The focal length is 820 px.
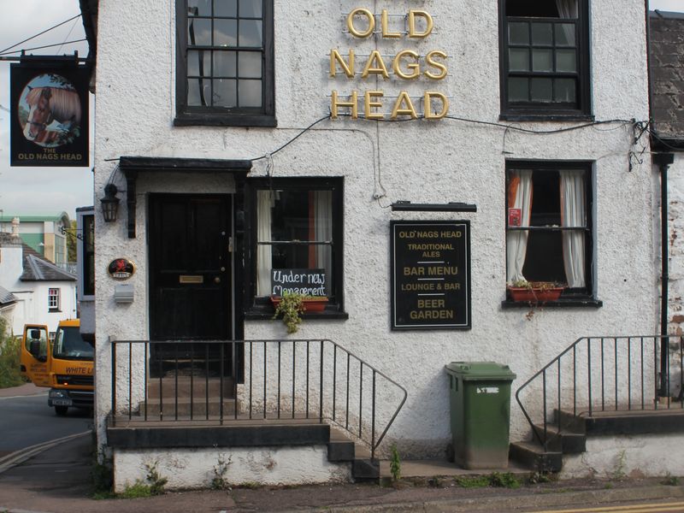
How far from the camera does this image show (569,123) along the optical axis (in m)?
9.58

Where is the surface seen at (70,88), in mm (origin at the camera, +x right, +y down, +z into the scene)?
(-3261, -2018, 9805)

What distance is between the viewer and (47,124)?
9703 mm

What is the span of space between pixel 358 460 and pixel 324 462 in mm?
344

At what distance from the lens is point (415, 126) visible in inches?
368

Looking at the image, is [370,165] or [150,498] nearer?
[150,498]

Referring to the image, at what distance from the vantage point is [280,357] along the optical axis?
897 centimetres

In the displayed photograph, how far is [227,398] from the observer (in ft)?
29.5

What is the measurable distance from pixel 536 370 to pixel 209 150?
14.7 feet

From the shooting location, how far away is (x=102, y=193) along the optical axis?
347 inches

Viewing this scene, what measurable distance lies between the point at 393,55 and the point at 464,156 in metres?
1.41

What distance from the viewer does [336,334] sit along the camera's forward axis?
29.9 feet

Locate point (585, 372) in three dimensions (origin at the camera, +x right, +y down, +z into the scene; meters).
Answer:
(2.81, 1.34, 9.41)

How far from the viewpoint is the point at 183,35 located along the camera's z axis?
9.10 meters

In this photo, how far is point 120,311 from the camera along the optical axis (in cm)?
881

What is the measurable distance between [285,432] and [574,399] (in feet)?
10.5

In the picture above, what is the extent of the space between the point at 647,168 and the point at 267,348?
493 cm

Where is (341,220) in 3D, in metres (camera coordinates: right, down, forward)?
(0.00, -0.41, 9.26)

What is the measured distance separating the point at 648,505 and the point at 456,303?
9.46ft

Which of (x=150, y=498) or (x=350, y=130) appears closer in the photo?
(x=150, y=498)
